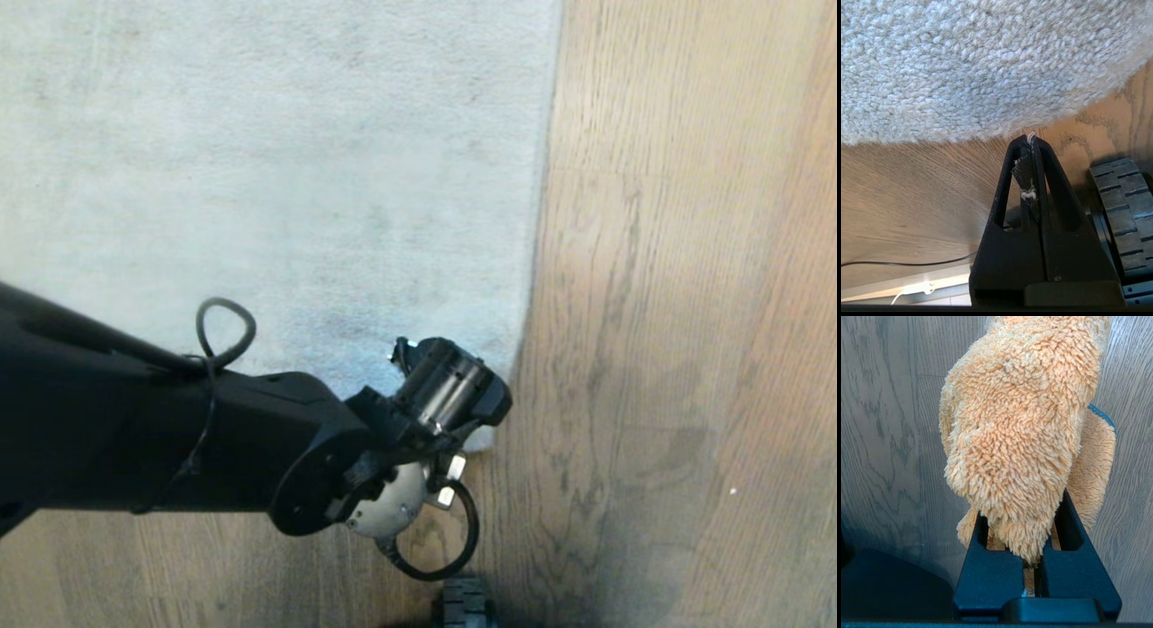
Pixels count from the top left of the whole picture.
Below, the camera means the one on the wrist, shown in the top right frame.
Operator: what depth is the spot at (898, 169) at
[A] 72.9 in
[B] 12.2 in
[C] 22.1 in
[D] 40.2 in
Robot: [B] 12.2 in
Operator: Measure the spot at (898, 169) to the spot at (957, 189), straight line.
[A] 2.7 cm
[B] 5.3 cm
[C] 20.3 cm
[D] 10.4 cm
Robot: [D] 10.4 cm
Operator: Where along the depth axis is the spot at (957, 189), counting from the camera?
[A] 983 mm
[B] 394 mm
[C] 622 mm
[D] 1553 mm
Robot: [B] 394 mm
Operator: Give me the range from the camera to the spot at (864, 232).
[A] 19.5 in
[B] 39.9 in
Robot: [A] 19.5 in
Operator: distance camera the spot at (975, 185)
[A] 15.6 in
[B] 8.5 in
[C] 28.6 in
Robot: [A] 15.6 in
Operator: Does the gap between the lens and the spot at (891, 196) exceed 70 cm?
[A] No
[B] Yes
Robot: [A] No
